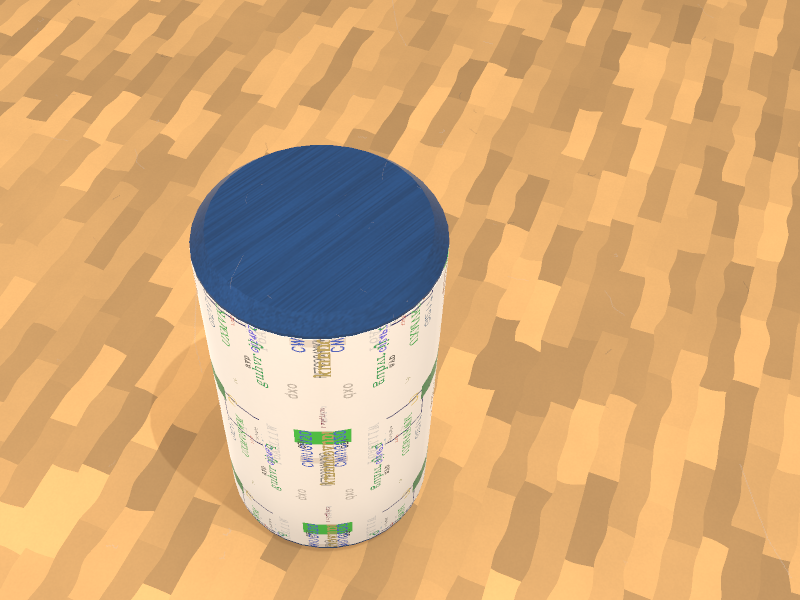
| the can located at (323, 335) camera range (millimetres) | 229 |
| the point at (211, 290) z distance from camera (millimetres) | 235 |
| the point at (202, 349) depth beyond the point at (319, 185) (millimetres) | 116 |
| camera distance difference the point at (164, 85) vs the point at (328, 437) (millimetres) | 203 |
| spatial distance the can located at (323, 335) to the point at (164, 85) (millimetres) | 279 |
